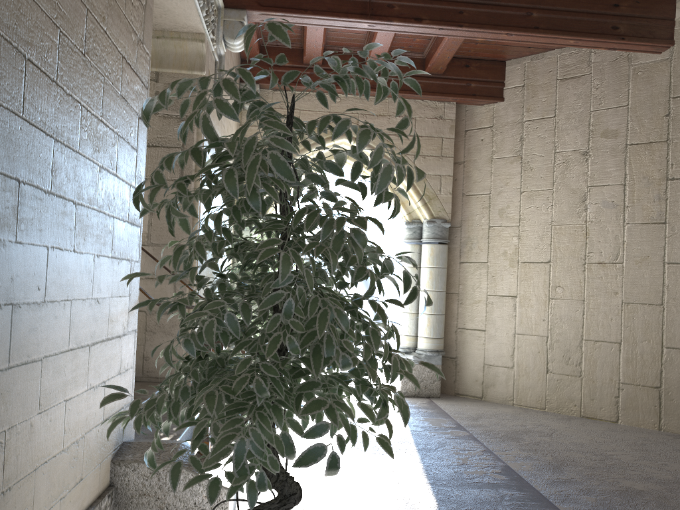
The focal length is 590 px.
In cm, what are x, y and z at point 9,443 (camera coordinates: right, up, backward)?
(-73, -36, -131)

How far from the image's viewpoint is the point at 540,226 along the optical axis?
17.9ft

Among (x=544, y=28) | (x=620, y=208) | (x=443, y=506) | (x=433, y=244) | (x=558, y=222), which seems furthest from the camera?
(x=433, y=244)

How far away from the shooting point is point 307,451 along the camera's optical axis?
1.14 metres

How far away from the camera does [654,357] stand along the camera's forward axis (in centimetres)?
481

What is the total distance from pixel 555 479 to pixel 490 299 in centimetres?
262

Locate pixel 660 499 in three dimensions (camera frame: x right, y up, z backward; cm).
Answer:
(168, -114, -309)

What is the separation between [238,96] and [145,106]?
0.33 m

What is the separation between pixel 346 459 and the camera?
11.6ft

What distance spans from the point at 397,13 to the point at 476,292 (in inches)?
110

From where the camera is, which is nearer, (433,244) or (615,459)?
(615,459)

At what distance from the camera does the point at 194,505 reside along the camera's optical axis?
208 centimetres

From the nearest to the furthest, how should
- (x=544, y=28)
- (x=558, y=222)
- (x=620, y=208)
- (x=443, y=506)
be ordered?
(x=443, y=506) → (x=544, y=28) → (x=620, y=208) → (x=558, y=222)

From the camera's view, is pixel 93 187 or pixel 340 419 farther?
pixel 93 187

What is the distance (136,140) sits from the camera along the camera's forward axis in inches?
86.2

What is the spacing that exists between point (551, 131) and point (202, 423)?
5.02 m

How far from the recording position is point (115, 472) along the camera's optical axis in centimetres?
206

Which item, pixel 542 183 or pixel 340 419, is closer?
pixel 340 419

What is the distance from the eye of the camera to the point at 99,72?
1.76m

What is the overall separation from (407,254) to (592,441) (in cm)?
250

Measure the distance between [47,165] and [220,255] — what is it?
1.68ft

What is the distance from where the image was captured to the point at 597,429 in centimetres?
472

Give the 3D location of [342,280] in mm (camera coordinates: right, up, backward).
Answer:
(9, 5, -1715)
